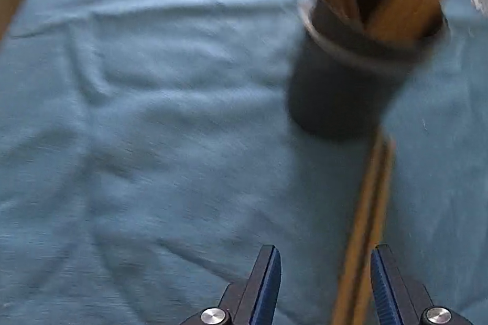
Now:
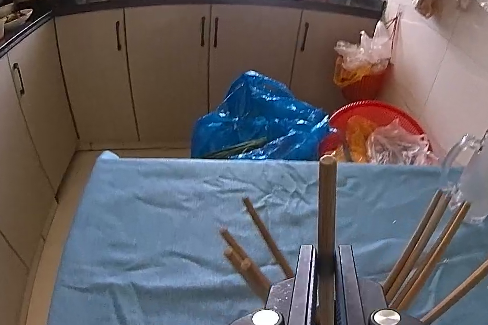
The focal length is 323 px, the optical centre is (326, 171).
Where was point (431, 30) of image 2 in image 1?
out of view
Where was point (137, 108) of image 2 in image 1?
out of view
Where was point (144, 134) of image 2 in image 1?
out of view
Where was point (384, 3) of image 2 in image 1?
out of view
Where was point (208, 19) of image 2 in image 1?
out of view
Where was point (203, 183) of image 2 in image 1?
out of view
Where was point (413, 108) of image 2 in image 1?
out of view
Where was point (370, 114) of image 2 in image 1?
out of view
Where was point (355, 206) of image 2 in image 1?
out of view
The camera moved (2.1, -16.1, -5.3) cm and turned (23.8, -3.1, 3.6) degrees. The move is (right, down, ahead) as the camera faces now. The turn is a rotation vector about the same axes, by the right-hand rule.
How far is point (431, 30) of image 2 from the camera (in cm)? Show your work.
Same point in image 1: out of view, so can't triangulate
Depth: about 93.0 cm
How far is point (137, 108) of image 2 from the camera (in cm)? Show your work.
Same point in image 1: out of view, so can't triangulate
Depth: about 129.0 cm
